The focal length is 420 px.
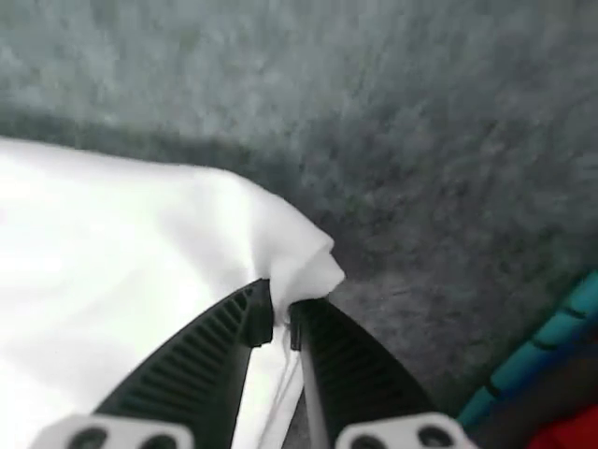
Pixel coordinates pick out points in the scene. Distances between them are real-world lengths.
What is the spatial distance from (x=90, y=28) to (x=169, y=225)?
0.052 metres

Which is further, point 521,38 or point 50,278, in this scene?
point 50,278

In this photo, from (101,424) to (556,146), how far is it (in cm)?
11.8

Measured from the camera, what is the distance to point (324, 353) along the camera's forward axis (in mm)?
100

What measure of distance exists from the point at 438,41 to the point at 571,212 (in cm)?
6.1

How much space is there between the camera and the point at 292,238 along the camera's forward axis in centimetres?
11.8

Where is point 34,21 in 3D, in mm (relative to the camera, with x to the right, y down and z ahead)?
(-65, -49, 100)

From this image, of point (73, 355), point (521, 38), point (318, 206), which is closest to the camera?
point (521, 38)

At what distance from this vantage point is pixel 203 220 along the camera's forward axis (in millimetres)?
118

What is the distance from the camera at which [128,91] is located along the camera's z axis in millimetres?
107

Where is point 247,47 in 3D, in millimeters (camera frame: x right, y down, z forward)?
(-15, -42, 101)

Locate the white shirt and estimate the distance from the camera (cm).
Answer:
(304, 262), 12.1 cm

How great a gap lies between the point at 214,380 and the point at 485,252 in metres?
0.084

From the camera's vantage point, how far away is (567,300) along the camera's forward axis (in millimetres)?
126

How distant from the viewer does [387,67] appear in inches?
3.99

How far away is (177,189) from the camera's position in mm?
114

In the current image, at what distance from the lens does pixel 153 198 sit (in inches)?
4.53

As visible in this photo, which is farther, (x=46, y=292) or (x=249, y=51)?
(x=46, y=292)
